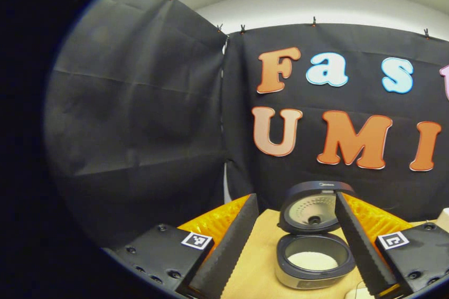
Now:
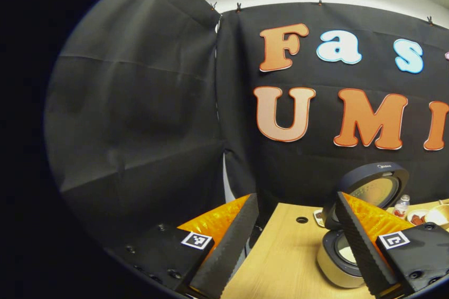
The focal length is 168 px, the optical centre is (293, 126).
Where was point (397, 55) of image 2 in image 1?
[384, 75]
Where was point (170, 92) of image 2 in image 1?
[180, 109]
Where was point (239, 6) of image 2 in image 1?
[242, 27]
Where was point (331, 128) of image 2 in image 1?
[316, 146]
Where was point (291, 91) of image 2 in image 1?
[282, 112]
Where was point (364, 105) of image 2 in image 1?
[346, 127]
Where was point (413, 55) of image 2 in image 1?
[403, 74]
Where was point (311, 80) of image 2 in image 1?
[300, 101]
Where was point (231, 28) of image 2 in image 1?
[236, 50]
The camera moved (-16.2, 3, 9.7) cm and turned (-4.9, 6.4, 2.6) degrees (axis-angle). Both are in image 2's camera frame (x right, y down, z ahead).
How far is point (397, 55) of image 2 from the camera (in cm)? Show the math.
In image 1: (384, 75)
Lens distortion: too large to triangulate
Depth ≈ 70.8 cm
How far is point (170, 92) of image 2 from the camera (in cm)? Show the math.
In image 1: (180, 109)
Lens distortion: too large to triangulate
Depth ≈ 55.0 cm
